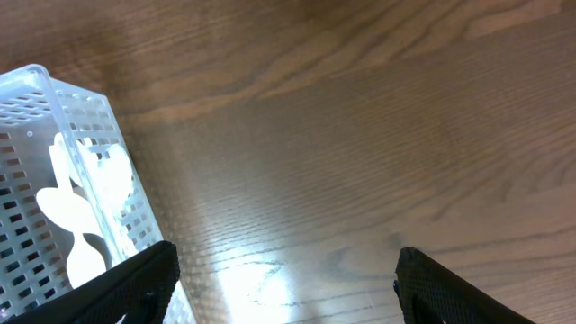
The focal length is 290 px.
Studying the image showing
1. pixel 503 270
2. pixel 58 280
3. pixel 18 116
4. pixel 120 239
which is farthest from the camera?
pixel 503 270

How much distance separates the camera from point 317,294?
328mm

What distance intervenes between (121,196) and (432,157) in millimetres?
315

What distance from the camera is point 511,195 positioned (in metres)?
0.32

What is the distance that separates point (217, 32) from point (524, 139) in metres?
0.34

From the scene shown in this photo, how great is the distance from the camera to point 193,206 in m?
0.32

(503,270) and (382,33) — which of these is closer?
(382,33)

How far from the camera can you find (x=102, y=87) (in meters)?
0.30

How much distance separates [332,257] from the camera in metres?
0.32

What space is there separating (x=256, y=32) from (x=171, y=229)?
0.748ft

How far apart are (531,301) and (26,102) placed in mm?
554

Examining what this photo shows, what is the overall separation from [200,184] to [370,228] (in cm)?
19.1

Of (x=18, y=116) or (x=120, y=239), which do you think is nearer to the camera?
(x=120, y=239)

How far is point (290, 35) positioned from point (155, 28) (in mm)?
137

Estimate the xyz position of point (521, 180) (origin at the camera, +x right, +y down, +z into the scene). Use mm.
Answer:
(257, 21, 314)

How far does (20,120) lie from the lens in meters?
0.29

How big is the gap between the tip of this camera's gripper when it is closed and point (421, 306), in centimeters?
4.2

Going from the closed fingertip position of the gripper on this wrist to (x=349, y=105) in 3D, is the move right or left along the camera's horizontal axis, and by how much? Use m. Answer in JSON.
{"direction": "right", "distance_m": 0.067}

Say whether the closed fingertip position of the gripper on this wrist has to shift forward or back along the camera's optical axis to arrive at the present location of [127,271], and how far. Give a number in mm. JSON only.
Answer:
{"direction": "back", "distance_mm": 22}

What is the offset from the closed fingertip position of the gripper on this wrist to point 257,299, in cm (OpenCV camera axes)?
(-3.1, 12.1, 23.4)

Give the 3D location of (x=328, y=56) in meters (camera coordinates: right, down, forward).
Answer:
(0.045, -0.107, 0.298)

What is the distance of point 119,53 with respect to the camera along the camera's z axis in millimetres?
297

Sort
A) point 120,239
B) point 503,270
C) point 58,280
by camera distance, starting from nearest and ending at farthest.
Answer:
point 120,239 → point 58,280 → point 503,270

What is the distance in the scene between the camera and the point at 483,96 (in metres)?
0.30

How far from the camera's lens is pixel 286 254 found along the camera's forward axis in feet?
1.06

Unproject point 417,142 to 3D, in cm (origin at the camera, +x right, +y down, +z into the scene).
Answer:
(14.0, -1.9, 30.9)
